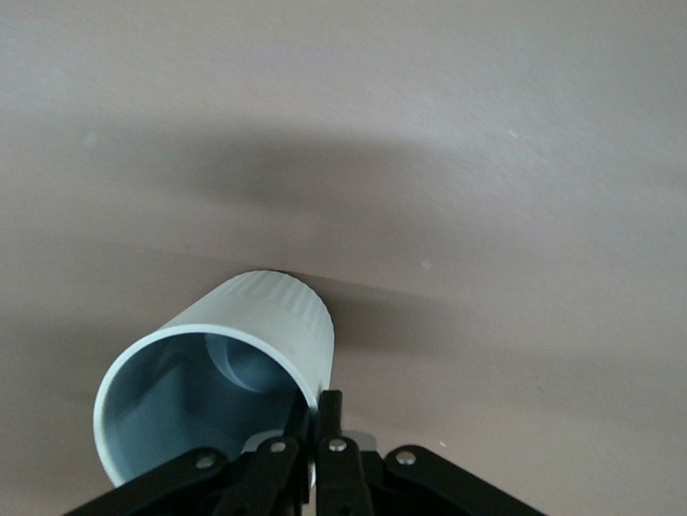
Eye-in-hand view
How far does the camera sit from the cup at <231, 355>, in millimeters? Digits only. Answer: 217
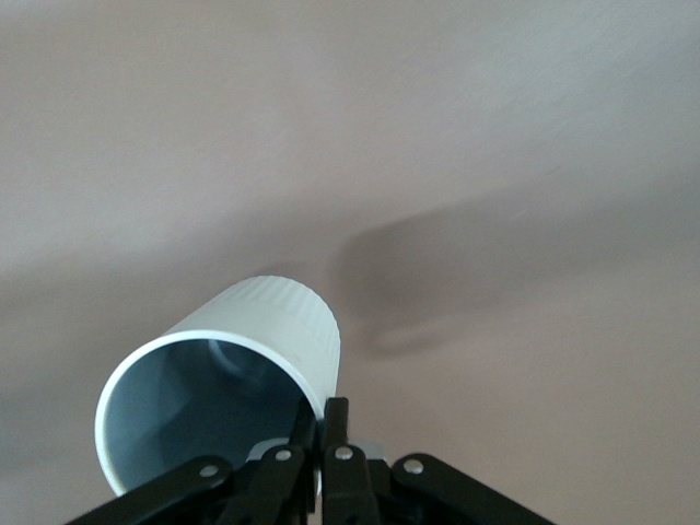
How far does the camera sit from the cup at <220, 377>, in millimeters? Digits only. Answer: 229
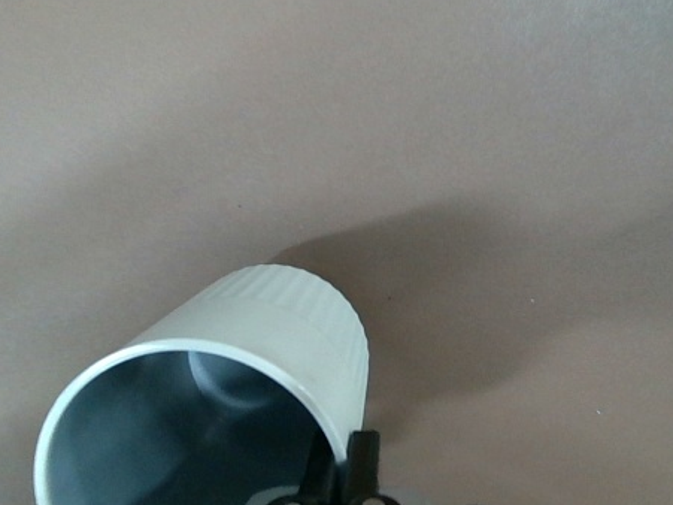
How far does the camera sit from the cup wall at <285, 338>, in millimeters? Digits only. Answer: 161
